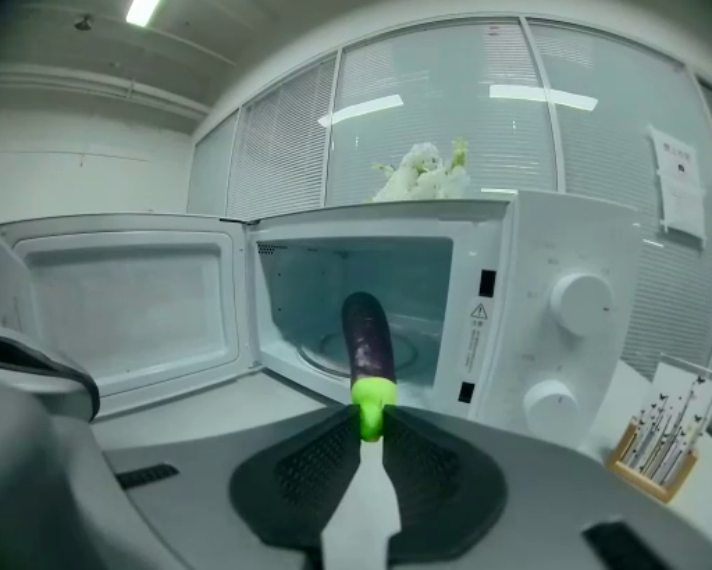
(1) For pixel [287, 438] and pixel [518, 330], which is farther from the camera?
Solution: pixel [518, 330]
(2) What distance is the eggplant at pixel [369, 337] from the camera at? I need it in centimeters.
Solution: around 14.3 centimetres
(3) How much further away from here is pixel [426, 259] than pixel [508, 360]? I need it in centimeters.
Solution: around 31.6 centimetres
